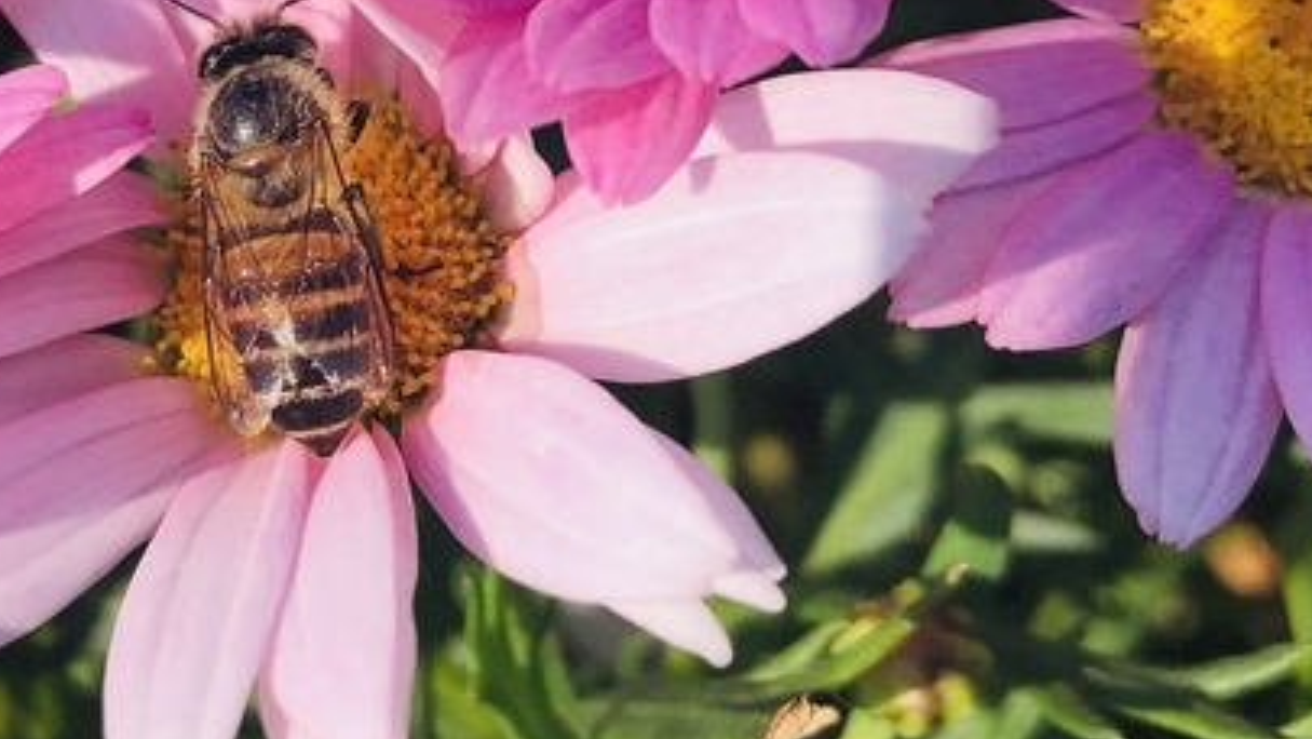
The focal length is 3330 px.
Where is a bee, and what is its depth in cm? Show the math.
Pixel: (286, 241)
Edges: (254, 21), (315, 452)
Size in the image = √((315 - 254)² + (452 - 21)²) = 435 px
Physical size ≈ 1.4 cm
Depth = focal length × physical size / size in the image = 3330 × 1.4 / 435 = 10.7 cm
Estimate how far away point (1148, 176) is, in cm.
11.2
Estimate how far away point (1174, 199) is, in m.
0.112
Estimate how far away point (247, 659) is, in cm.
10.3
